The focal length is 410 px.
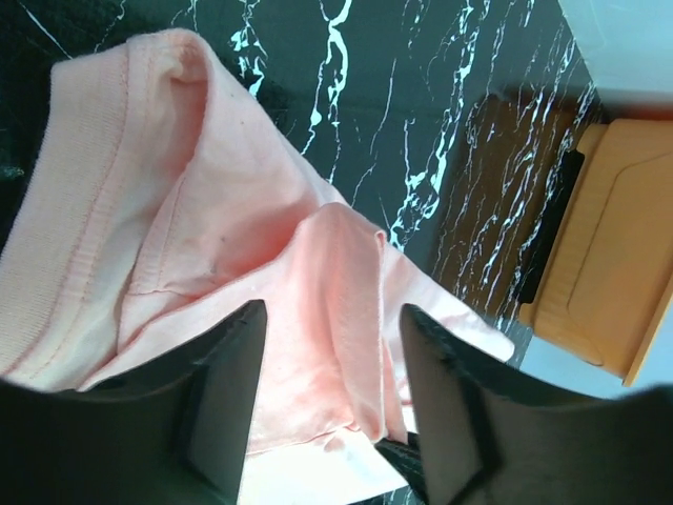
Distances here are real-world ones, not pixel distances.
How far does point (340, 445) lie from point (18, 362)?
0.224 meters

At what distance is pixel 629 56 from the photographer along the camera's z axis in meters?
0.440

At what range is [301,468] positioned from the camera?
0.903 ft

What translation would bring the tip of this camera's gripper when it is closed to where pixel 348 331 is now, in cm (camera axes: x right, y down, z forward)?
(0.7, 2.0, 6.7)

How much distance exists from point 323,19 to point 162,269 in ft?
0.432

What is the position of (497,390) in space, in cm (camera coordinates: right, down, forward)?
(2.8, 2.3, 7.1)

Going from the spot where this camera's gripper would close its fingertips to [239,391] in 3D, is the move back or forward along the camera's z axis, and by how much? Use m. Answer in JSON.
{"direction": "back", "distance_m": 0.039}

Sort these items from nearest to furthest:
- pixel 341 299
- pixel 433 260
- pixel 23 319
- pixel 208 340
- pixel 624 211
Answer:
pixel 208 340
pixel 23 319
pixel 341 299
pixel 433 260
pixel 624 211

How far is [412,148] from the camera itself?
27.4 cm

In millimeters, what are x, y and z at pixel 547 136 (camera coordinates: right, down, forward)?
(242, -139, 471)

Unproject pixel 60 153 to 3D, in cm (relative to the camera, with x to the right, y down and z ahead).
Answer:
(-8.7, -3.2, 12.7)

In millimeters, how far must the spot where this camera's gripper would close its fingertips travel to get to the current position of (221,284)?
58

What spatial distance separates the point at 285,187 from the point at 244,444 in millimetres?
102

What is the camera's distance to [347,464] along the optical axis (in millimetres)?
322

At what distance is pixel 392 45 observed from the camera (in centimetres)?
22.6

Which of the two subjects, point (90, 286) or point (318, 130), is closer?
point (90, 286)

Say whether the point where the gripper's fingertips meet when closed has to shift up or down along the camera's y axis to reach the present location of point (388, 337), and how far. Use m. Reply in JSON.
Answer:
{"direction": "down", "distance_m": 0.043}

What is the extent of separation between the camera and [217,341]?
101 mm

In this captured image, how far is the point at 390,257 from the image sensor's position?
0.281m

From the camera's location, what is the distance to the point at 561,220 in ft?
1.970

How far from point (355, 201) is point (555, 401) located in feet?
0.640

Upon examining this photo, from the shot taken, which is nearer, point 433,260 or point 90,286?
point 90,286

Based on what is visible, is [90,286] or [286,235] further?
[286,235]

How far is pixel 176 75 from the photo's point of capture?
0.457 ft

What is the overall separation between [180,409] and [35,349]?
103 mm

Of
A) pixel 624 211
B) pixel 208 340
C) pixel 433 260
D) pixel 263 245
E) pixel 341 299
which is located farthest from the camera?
pixel 624 211

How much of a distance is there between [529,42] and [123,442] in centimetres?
41.4
